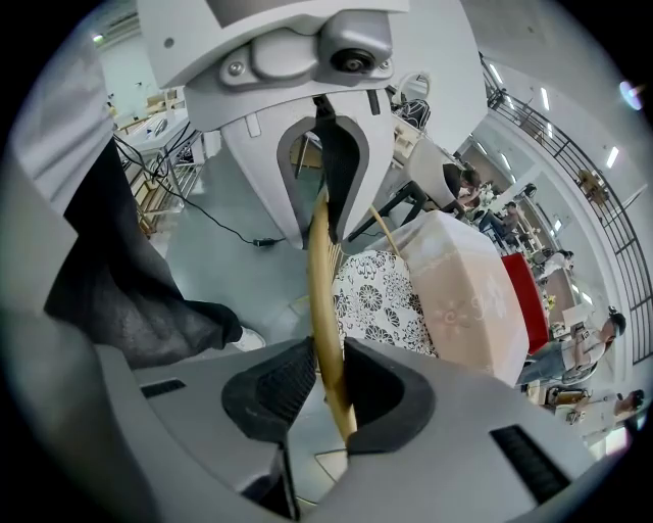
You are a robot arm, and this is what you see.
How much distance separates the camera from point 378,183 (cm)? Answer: 10.1 centimetres
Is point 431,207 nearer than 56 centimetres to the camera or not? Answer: no
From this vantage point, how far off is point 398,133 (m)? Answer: 1.310 metres
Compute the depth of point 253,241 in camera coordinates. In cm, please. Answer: 91.8 centimetres
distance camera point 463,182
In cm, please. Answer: 125.0 centimetres
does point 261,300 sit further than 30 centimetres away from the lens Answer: yes
